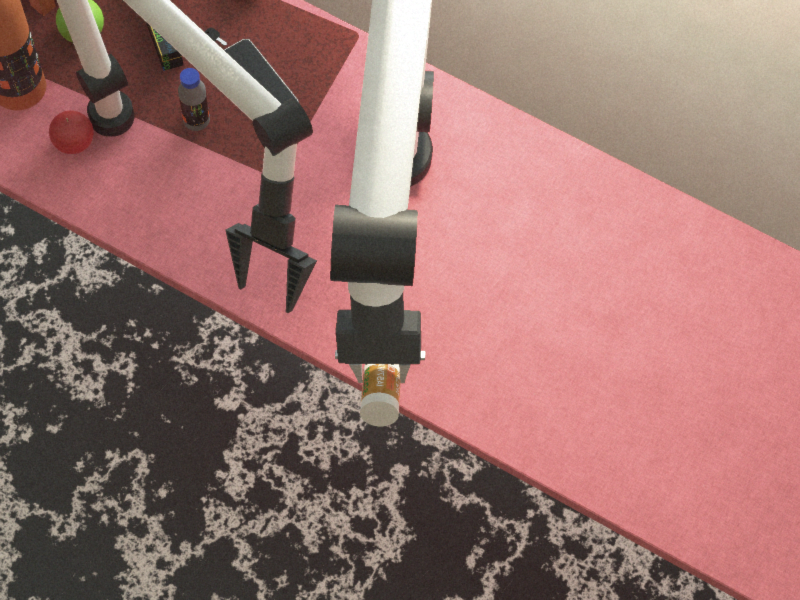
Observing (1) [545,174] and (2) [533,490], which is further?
(2) [533,490]

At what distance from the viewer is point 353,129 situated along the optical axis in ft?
7.996

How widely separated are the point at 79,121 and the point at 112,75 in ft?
0.347

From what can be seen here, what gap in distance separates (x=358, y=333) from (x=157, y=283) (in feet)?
4.355

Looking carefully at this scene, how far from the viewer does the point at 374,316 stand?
1.861m

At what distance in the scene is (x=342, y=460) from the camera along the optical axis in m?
3.002

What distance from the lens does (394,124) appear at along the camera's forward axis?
1800mm

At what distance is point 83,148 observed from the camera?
2.369m

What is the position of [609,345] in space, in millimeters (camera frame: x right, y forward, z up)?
(322, 2297, -70)

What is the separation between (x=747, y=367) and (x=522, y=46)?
870 mm

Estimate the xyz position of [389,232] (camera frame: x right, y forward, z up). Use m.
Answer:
(-0.012, 1.778, 0.080)

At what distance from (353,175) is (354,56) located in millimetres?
721

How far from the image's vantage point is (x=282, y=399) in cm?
305.0

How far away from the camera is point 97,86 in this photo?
229.1cm

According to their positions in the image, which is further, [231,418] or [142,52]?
[231,418]

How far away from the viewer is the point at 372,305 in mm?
1845

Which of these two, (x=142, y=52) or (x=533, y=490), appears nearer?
(x=142, y=52)

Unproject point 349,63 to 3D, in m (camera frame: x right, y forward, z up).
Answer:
(-0.084, 2.490, 0.393)

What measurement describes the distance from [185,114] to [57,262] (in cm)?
88.7

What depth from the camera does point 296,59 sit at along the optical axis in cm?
248.8

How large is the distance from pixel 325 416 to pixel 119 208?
2.726 feet
